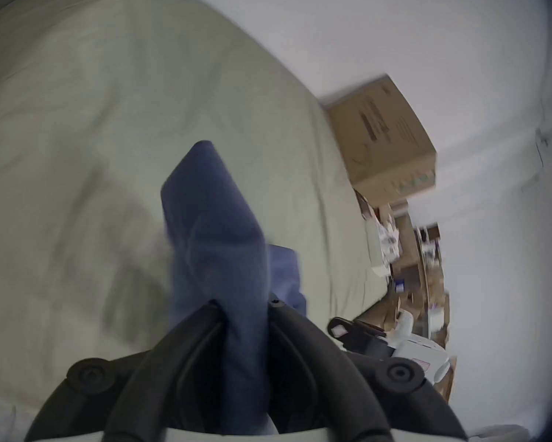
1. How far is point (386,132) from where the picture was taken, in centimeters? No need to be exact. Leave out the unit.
99
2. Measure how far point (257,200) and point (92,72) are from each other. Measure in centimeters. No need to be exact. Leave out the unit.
31
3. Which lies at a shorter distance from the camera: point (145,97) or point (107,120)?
point (107,120)
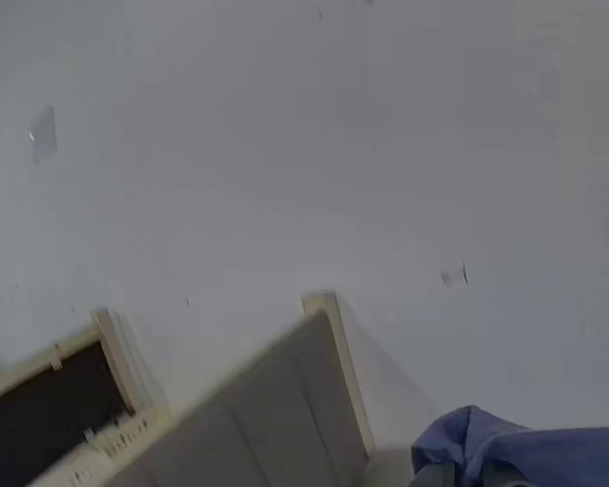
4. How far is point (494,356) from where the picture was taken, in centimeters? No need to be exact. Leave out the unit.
73
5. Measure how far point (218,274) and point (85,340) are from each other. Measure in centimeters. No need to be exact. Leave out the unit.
59
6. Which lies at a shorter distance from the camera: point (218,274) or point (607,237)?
point (607,237)
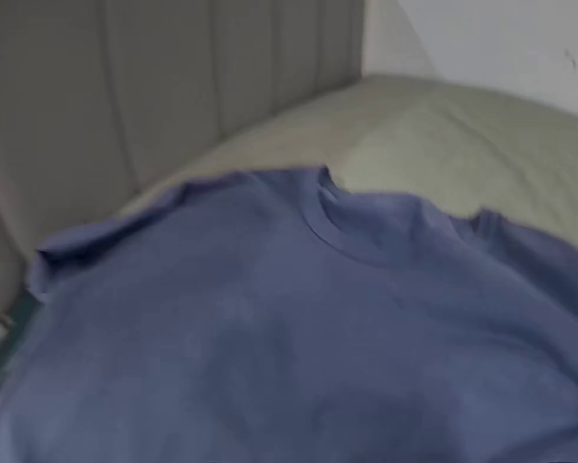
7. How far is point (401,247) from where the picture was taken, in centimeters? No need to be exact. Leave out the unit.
22
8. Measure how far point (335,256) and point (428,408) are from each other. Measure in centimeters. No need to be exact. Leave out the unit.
12
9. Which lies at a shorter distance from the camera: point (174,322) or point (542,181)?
point (174,322)
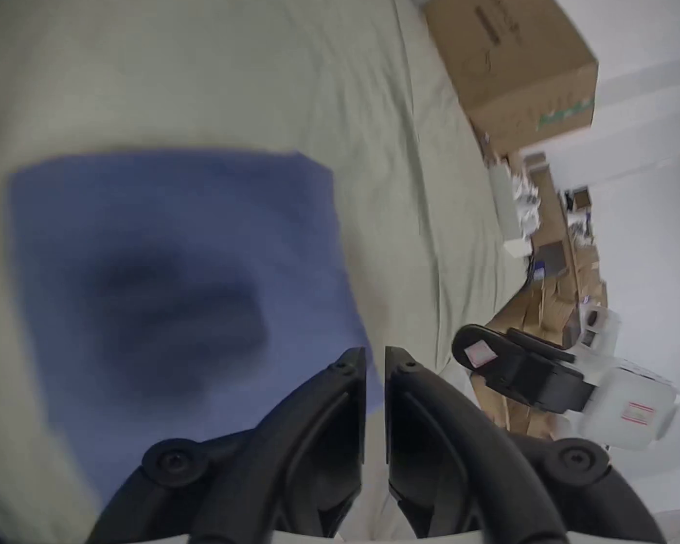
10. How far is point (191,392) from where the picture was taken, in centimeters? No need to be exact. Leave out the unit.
15
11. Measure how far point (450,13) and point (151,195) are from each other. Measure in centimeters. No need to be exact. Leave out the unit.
125
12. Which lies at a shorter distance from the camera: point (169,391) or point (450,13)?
point (169,391)
